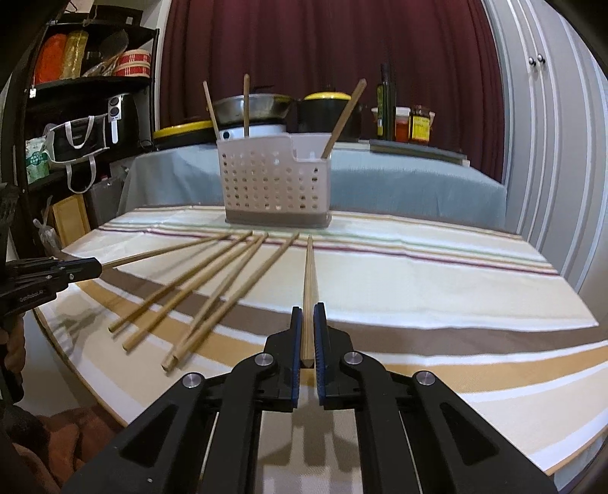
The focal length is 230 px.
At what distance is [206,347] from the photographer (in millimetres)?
155

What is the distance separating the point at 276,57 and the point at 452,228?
44.67 inches

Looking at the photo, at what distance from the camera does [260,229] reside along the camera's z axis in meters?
0.36

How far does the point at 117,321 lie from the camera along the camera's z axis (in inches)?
6.27

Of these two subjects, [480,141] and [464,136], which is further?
[464,136]

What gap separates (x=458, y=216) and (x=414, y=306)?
440mm

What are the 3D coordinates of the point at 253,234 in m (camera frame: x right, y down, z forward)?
(-0.082, -0.034, 0.347)

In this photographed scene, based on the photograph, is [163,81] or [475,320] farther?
[163,81]

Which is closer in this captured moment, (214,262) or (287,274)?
(287,274)

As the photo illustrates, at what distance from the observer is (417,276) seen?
235 millimetres

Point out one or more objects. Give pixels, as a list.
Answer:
- maroon curtain [323, 38]

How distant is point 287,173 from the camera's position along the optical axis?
1.085ft

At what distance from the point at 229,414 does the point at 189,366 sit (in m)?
0.12

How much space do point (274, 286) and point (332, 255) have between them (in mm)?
89

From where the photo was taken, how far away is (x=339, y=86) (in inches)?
33.43

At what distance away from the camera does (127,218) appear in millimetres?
482

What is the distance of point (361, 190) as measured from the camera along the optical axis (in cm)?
53.6

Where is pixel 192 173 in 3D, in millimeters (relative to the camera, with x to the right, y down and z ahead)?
(-363, -262, 642)
